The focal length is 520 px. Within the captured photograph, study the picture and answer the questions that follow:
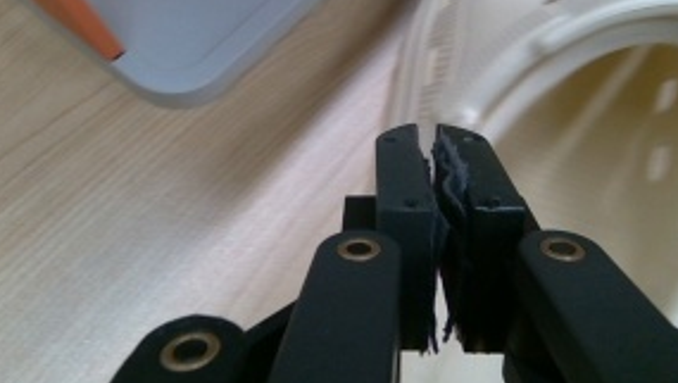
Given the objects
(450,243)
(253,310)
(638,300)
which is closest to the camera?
(638,300)

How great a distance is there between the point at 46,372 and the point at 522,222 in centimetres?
15.3

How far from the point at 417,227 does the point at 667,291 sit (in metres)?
0.154

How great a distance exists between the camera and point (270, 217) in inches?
7.39

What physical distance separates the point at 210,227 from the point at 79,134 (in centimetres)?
5.8

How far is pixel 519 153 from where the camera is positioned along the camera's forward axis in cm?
20.7

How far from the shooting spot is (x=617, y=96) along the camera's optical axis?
20.1 cm

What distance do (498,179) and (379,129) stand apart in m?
0.118

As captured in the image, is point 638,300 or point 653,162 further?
point 653,162

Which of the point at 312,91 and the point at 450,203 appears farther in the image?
the point at 312,91

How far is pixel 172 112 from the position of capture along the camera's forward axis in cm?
19.6

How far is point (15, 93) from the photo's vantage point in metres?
0.192

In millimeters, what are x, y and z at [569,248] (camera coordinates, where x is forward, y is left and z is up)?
(75, -34, -8)

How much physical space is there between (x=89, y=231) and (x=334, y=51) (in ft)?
0.371

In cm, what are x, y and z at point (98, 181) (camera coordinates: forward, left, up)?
(18.5, 8.3, 0.4)

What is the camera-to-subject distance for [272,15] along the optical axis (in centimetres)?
20.5

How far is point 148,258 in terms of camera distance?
0.179 m

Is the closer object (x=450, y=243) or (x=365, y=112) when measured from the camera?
(x=450, y=243)

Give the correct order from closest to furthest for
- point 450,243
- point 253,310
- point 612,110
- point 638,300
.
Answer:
point 638,300, point 450,243, point 253,310, point 612,110

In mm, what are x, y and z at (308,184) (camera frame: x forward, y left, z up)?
(193, 11, 3)

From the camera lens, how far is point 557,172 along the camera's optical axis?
0.677 ft

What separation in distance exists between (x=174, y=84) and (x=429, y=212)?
13.6cm

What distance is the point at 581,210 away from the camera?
202mm
